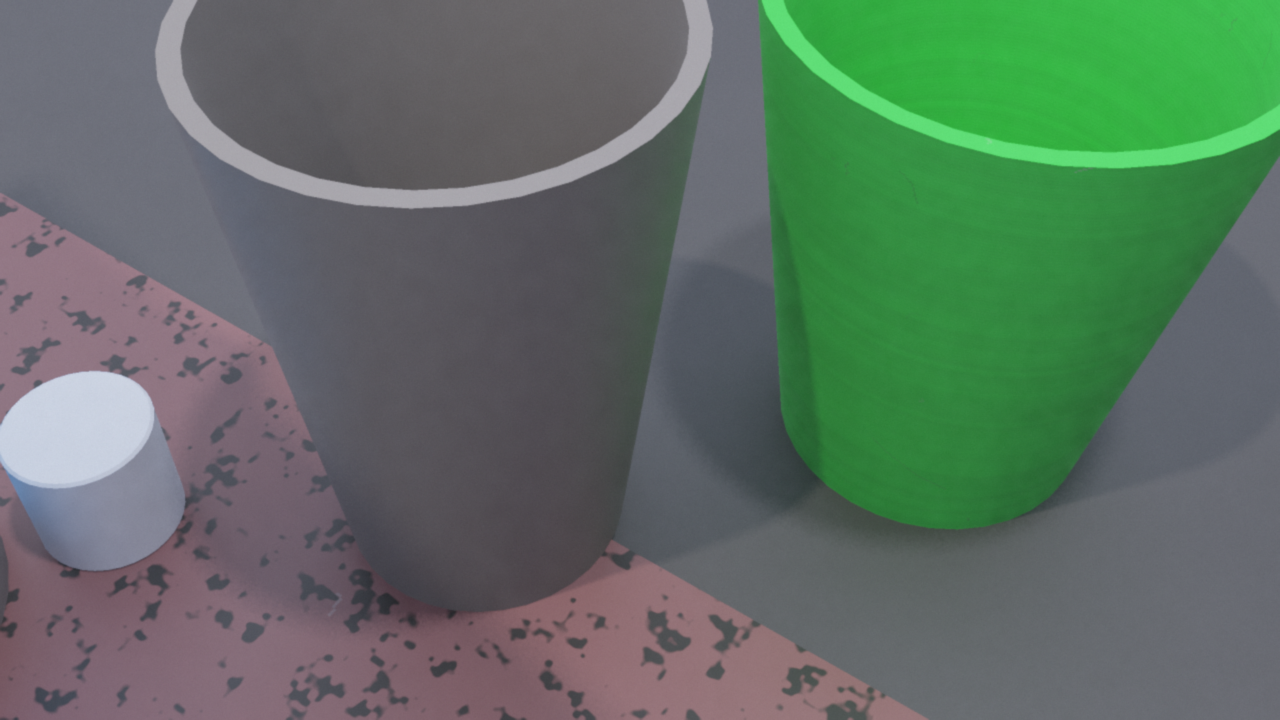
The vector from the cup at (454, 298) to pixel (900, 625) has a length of 109mm.
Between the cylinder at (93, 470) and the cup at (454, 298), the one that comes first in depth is the cup.
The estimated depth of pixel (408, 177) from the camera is 227mm.
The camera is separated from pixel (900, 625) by 235mm.
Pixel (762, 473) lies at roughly 257mm from the camera.
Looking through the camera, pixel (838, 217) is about 199mm away.
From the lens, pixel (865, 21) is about 238mm away.
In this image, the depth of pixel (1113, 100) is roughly 240mm.
